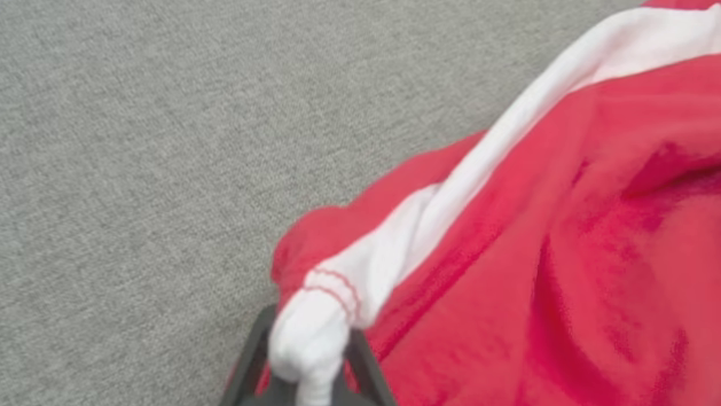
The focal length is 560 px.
Input: Please report the distance between the lens and the point at column 85, row 62.
Output: 183 mm
Input: how far away is the point at column 134, row 361 from the camera in this shot
Output: 127 mm
Input: Is it the point at column 371, row 400 or the point at column 397, row 351 that's closer to the camera?
Output: the point at column 371, row 400
Input: Say which is nearer to the lens: the point at column 219, row 215 or the point at column 316, row 15.
Output: the point at column 219, row 215
Input: What distance separates the point at column 585, row 282 from the camera?
Output: 156 mm
Input: What's the distance between the point at column 316, row 15 and the point at column 371, row 400?
Output: 183 mm
